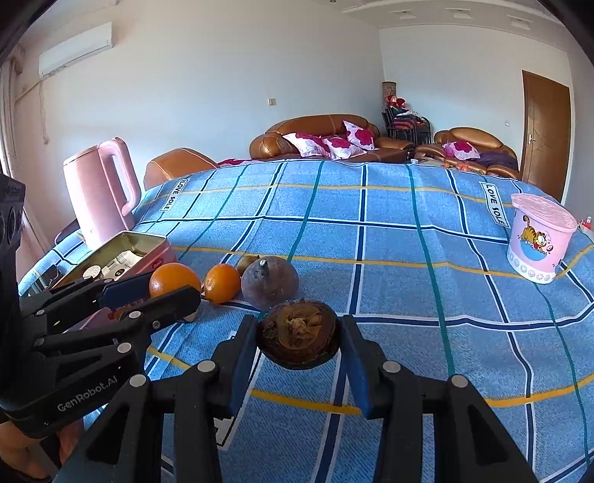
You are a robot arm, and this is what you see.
**Question:** Is the camera more than 2.6 ft away from the spot at (230, 211)?
(1) No
(2) Yes
**Answer:** (1)

**Question:** Which is the more distant of the spot at (484, 145) and the spot at (203, 175)?
(1) the spot at (484, 145)
(2) the spot at (203, 175)
**Answer:** (1)

**Question:** From the camera, how far is the spot at (135, 132)?
(1) 10 ft
(2) 6 ft
(3) 3 ft
(4) 2 ft
**Answer:** (2)

**Question:** Compare the depth of the spot at (194, 115) and the spot at (244, 261); which is closer to the camera?
(1) the spot at (194, 115)
(2) the spot at (244, 261)
**Answer:** (2)

**Question:** Where along the depth axis is the spot at (189, 122), counting from the camera?
(1) 7 ft
(2) 10 ft
(3) 4 ft
**Answer:** (1)

